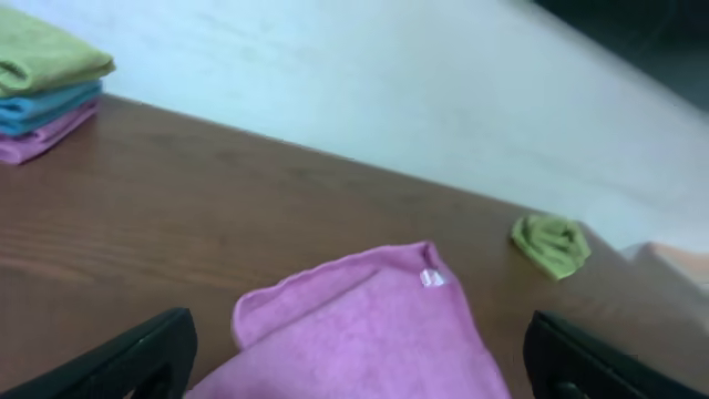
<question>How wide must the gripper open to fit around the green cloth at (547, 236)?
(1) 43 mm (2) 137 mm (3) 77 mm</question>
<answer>2</answer>
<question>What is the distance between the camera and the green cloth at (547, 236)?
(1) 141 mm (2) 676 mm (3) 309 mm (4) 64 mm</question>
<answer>2</answer>
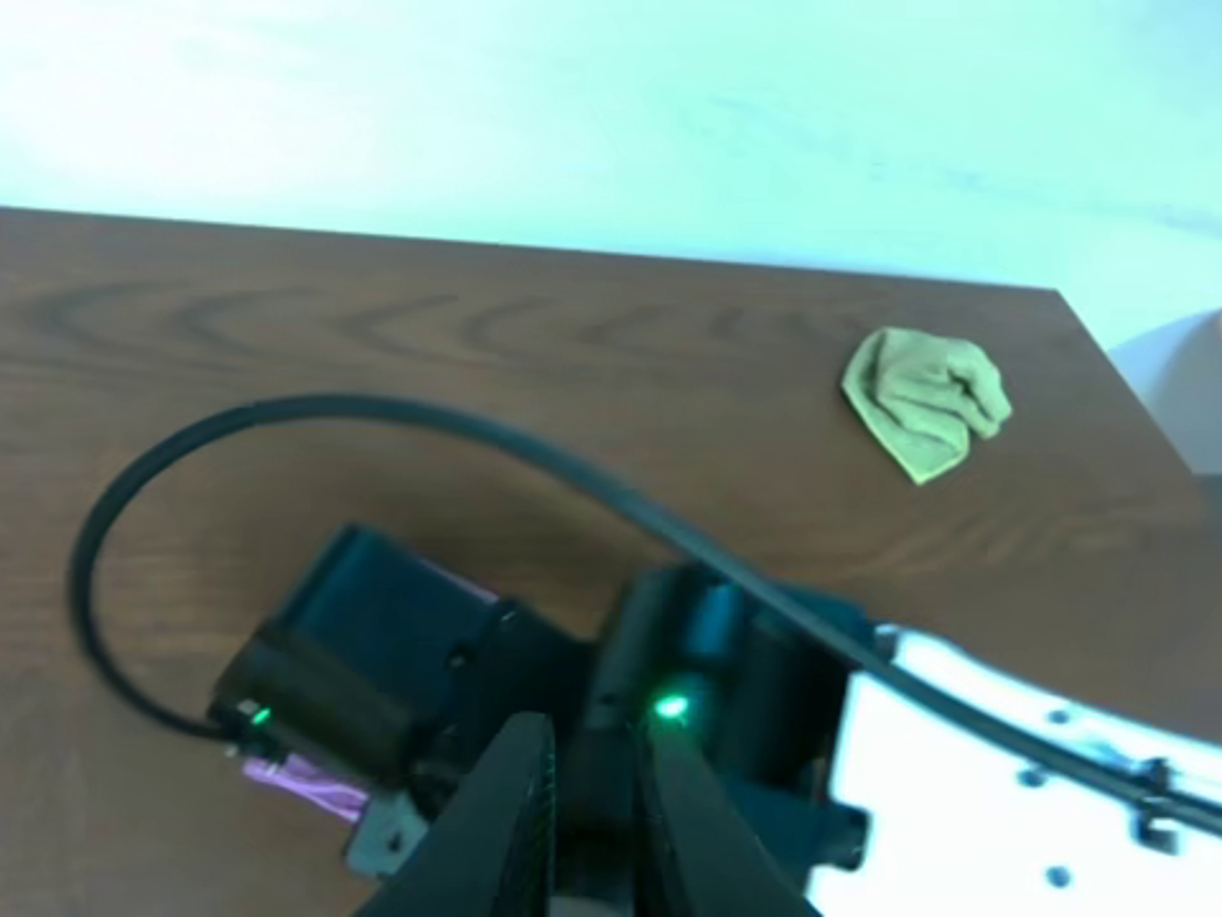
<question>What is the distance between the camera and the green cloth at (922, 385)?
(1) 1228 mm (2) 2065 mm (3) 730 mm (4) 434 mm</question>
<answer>3</answer>
